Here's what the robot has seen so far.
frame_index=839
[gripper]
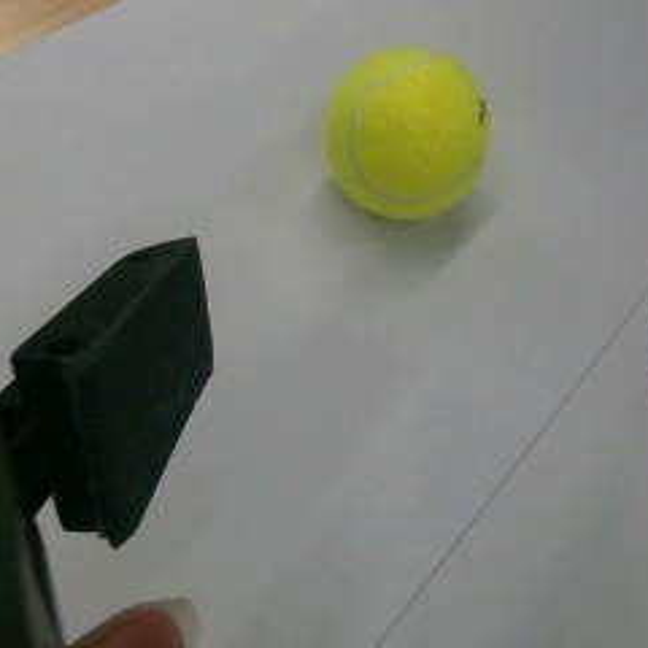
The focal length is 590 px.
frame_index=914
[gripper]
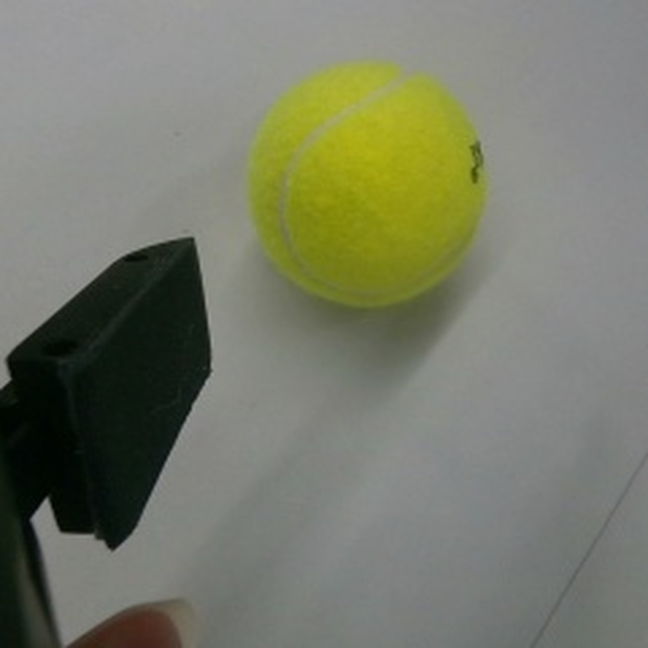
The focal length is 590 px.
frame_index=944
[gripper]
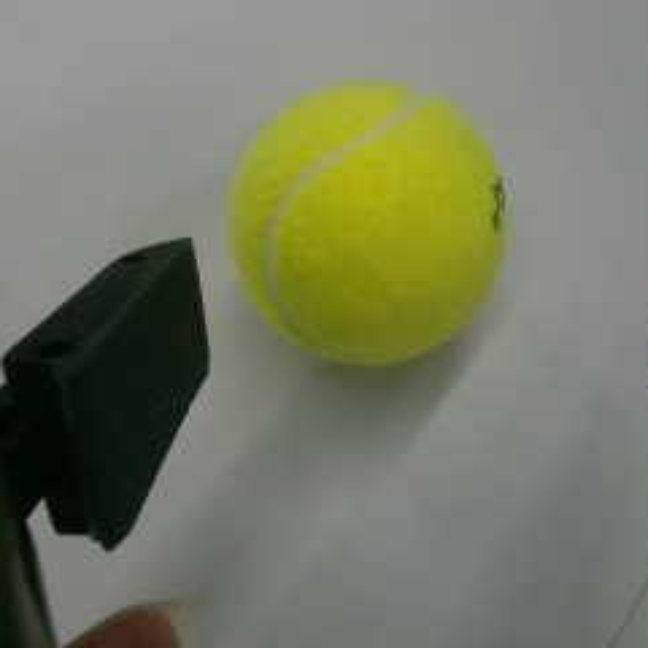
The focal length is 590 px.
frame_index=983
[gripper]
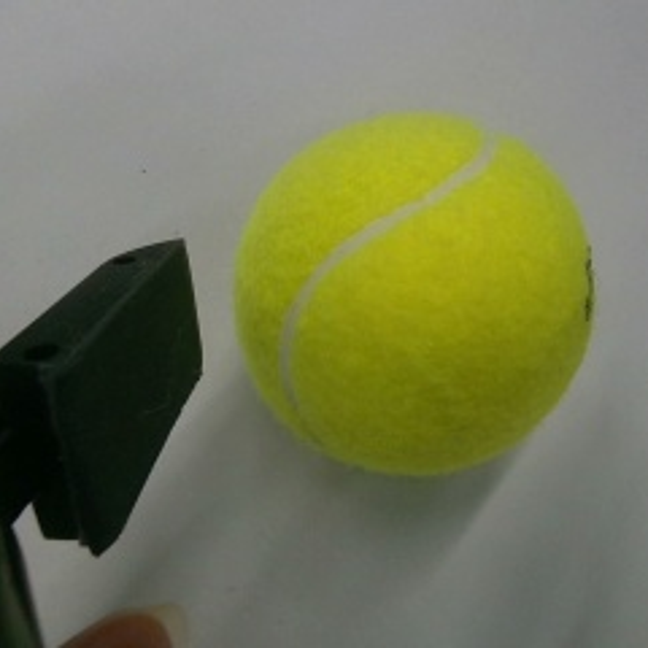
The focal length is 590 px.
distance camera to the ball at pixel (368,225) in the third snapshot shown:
112 millimetres
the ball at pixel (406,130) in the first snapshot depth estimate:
207 millimetres
